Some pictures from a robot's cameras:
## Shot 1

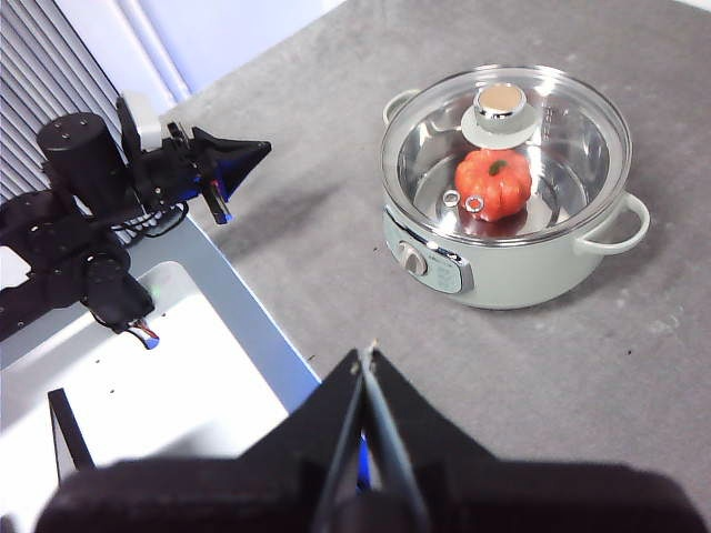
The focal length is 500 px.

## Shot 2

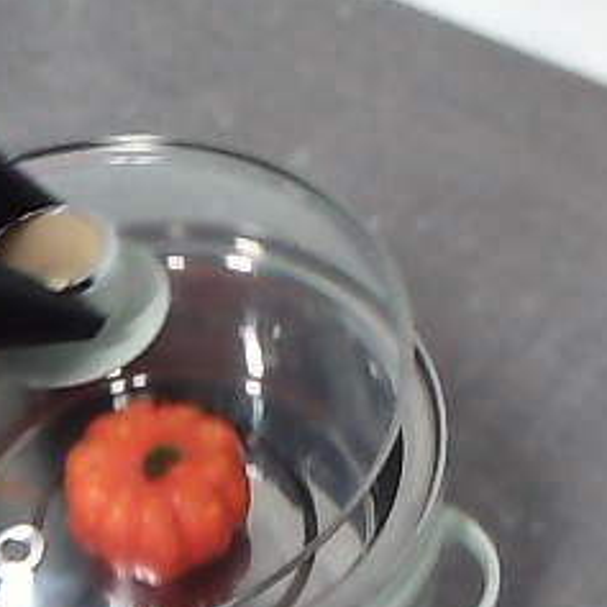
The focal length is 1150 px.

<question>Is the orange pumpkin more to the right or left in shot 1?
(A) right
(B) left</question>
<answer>A</answer>
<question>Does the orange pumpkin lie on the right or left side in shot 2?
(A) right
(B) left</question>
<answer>B</answer>
